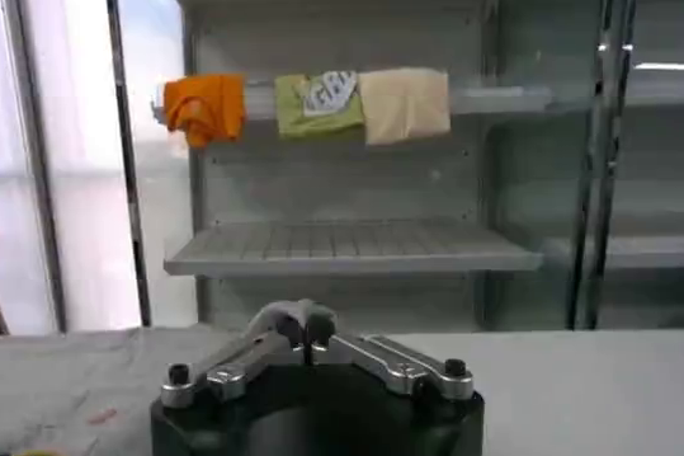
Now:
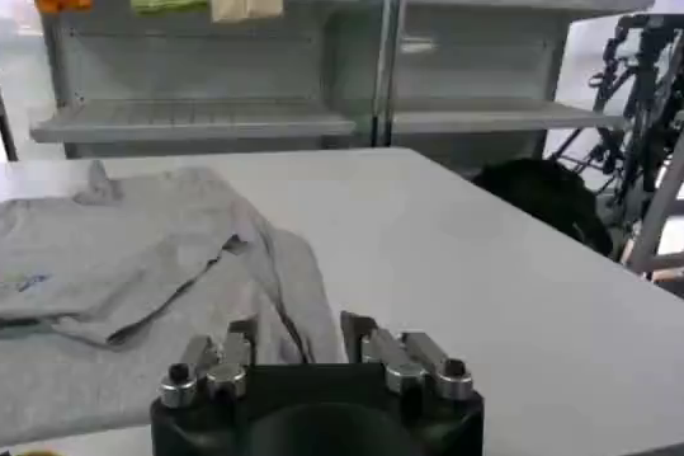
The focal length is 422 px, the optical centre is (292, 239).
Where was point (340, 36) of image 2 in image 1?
[508, 149]
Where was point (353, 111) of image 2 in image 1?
[531, 235]
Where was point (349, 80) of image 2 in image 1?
[525, 200]
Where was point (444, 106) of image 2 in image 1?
[655, 226]
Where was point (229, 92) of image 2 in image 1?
[371, 213]
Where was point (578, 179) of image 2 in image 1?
out of view
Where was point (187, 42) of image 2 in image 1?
[328, 163]
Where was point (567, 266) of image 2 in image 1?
out of view
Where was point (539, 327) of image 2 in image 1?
out of view
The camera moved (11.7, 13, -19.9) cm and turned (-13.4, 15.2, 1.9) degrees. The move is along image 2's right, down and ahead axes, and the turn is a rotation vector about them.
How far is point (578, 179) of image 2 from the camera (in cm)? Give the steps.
Same point in image 1: out of view, so can't triangulate
Depth by eye ≈ 134.4 cm
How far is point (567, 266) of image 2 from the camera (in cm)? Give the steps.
Same point in image 1: out of view, so can't triangulate
Depth by eye ≈ 38.3 cm
